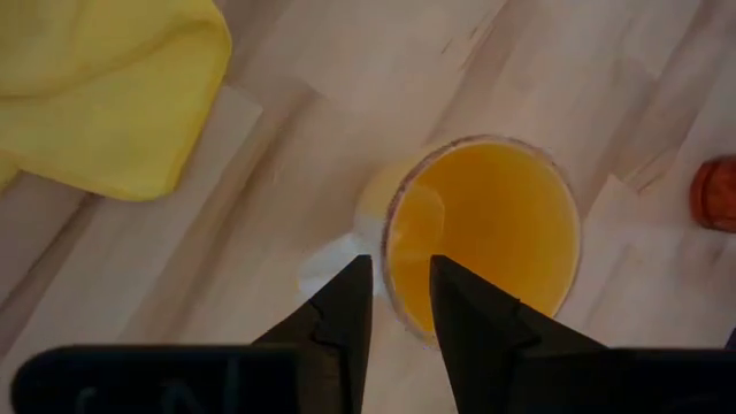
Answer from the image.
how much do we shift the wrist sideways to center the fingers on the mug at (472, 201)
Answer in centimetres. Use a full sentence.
The arm's lateral step to align the jaws with the mug at (472, 201) is 4.3 cm right.
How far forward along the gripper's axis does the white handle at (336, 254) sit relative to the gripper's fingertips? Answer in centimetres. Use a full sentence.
In the gripper's forward direction, the gap from the tips to the white handle at (336, 254) measures 11.0 cm.
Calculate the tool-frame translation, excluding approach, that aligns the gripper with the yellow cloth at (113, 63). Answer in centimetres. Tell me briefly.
You'd move 13.7 cm left and 6.2 cm up.
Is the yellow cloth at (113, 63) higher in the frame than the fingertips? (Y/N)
Y.
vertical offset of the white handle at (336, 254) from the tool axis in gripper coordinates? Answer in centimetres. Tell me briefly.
The gripper should go 4.8 cm down.
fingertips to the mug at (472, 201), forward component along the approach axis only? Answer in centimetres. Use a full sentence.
Moving straight along its axis, the tool tip reaches the level of the mug at (472, 201) after 9.0 cm.
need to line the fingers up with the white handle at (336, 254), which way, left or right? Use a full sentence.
The side of the gripper that the white handle at (336, 254) is on is the left.
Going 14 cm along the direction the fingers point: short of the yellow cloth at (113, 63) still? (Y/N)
N.
